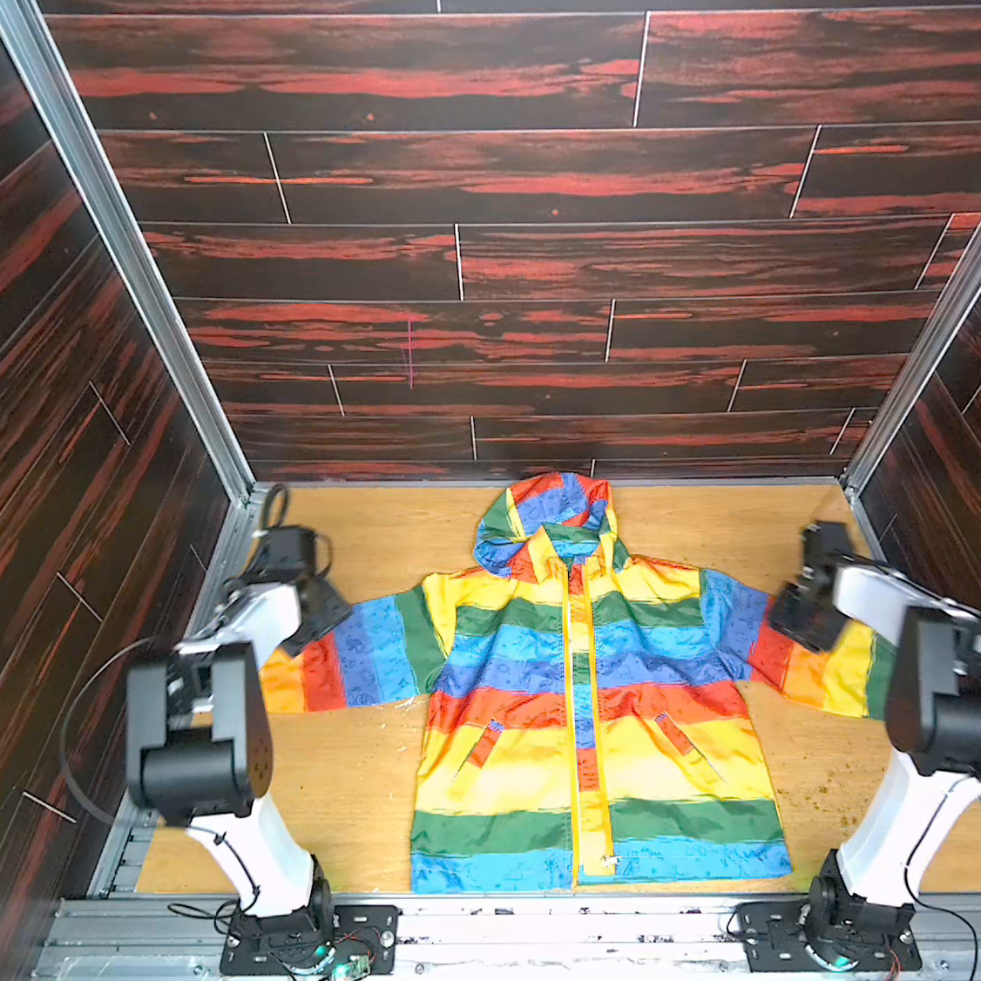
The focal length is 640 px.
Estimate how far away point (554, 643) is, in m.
1.007
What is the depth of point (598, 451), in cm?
120.8
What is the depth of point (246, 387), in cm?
108.2
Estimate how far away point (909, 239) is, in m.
0.894
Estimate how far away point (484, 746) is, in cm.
90.3
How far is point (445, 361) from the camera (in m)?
1.035
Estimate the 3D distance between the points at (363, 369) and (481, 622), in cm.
45.5
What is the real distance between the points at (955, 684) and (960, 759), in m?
0.062
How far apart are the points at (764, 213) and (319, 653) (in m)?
0.897
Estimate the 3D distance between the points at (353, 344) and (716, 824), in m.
0.876
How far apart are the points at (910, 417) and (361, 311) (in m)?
0.932
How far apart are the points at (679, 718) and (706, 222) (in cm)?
68.9
